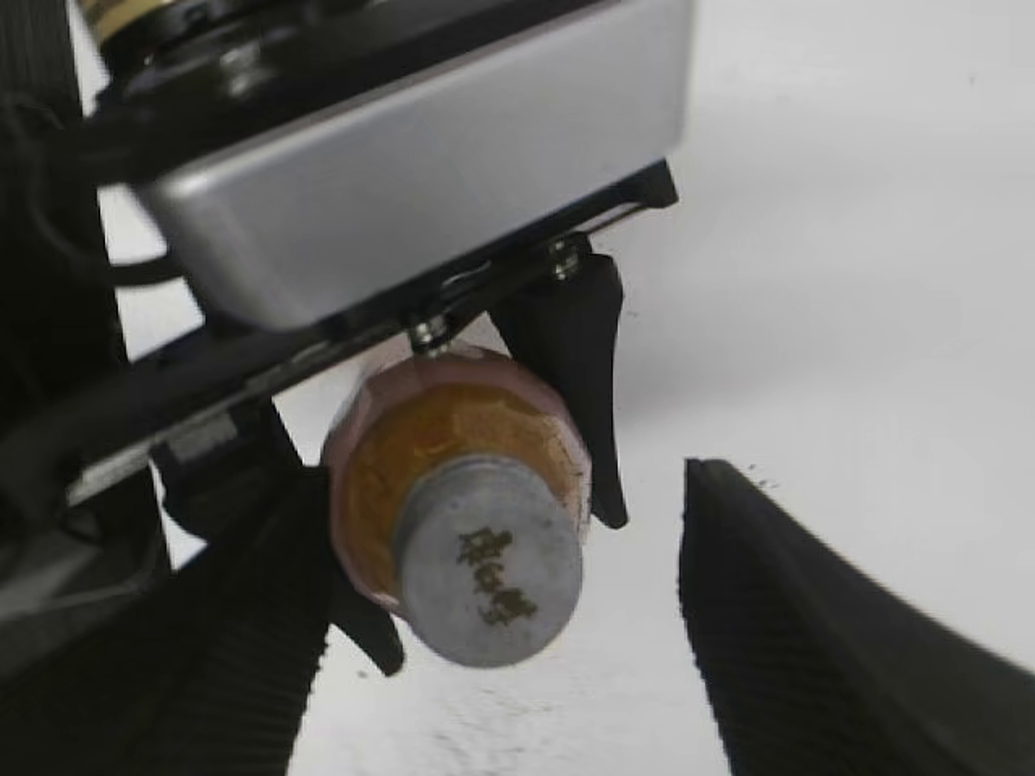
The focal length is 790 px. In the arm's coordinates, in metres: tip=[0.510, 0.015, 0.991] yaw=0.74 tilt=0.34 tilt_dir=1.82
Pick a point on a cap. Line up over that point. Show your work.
Cap: at (489, 560)
Going straight down, the gripper lands at: (513, 524)
Gap right in the picture: about -0.004 m
Gap up in the picture: about -0.004 m
Picture right, in the arm's axes = (cos(yaw), sin(yaw)) = (cos(0.74), sin(0.74)) = (0.738, 0.674)
Picture up, in the arm's axes = (-sin(yaw), cos(yaw)) = (-0.674, 0.738)
Move = gap right * picture right + gap up * picture up = -0.004 * (0.738, 0.674) + (-0.004) * (-0.674, 0.738) = (0.000, -0.006) m
New position = tip + move = (0.510, 0.015) + (0.000, -0.006) = (0.510, 0.009) m
Length of the move = sqrt(0.000^2 + (-0.006)^2) = 0.006 m
Lined up to begin with (within 0.02 m)? 0.006 < 0.02, so yes
